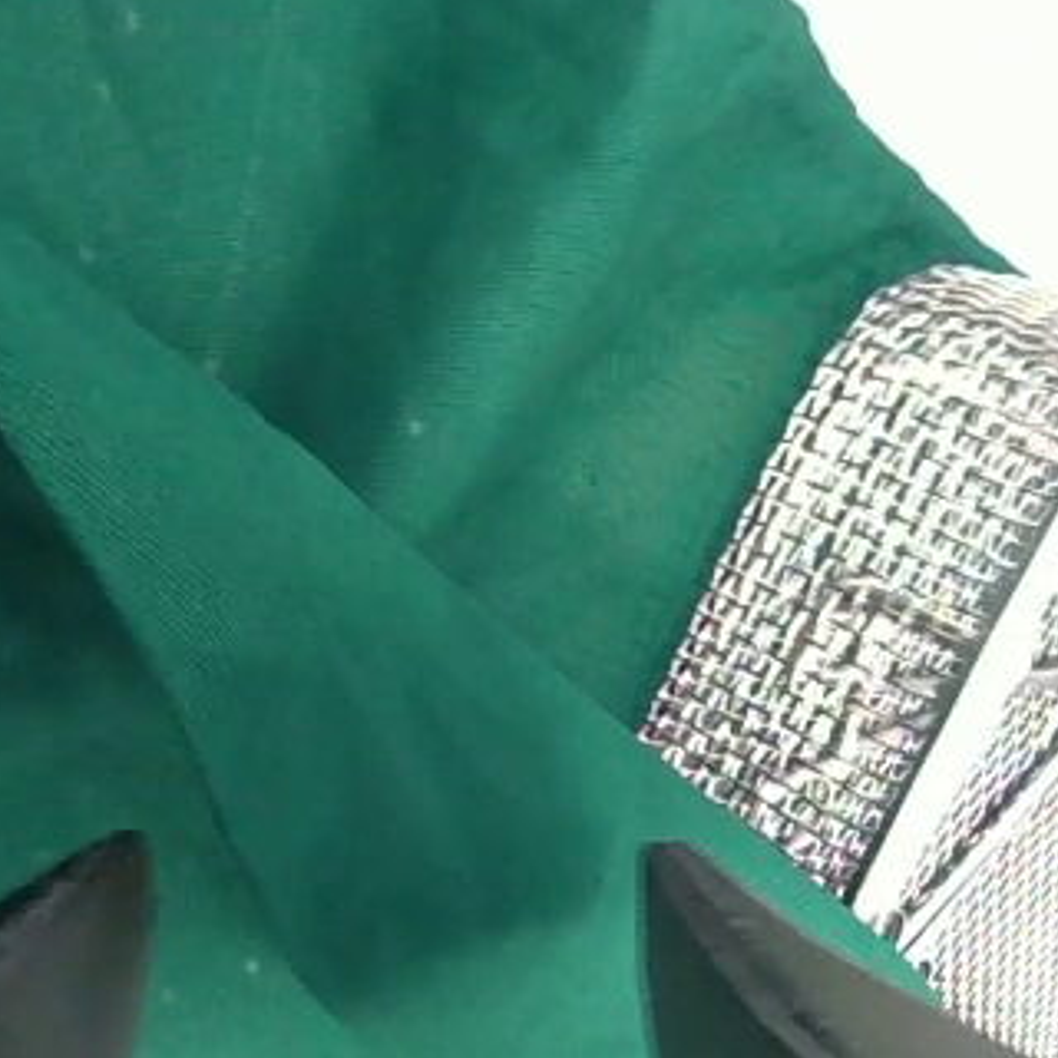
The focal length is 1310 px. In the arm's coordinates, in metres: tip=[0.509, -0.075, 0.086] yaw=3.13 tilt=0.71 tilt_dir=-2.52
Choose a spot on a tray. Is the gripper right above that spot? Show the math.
Tray: at (881, 666)
Going straight down, the gripper lands at: (179, 667)
Error right in the image ≈ 0.101 m
Error up in the image ≈ -0.008 m
Image right, in the arm's axes = (cos(yaw), sin(yaw)) = (cos(3.13), sin(3.13)) = (-1.000, 0.012)
Image up, in the arm's axes = (-sin(yaw), cos(yaw)) = (-0.012, -1.000)
Move = error right * image right + error up * image up = 0.101 * (-1.000, 0.012) + (-0.008) * (-0.012, -1.000) = (-0.101, 0.009) m
New position = tip + move = (0.509, -0.075) + (-0.101, 0.009) = (0.408, -0.066) m
Distance to move = sqrt((-0.101)^2 + 0.009^2) = 0.101 m
Lined up (within 0.02 m)? 0.101 >= 0.02, so no
